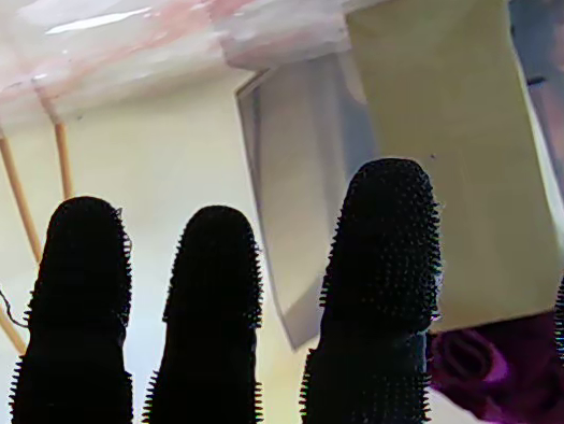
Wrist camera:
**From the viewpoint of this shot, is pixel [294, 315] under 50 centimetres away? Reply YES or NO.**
NO

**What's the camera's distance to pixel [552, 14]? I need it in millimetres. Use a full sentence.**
Pixel [552, 14] has a depth from the camera of 1645 millimetres.

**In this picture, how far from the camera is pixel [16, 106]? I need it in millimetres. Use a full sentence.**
Looking through the camera, pixel [16, 106] is about 380 millimetres away.

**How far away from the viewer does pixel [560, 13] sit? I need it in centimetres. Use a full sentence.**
The distance between the lens and pixel [560, 13] is 166.9 centimetres.

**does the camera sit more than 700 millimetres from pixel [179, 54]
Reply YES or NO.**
NO

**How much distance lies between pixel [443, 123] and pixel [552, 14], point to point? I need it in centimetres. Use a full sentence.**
The Euclidean distance from pixel [443, 123] to pixel [552, 14] measures 132.8 centimetres.

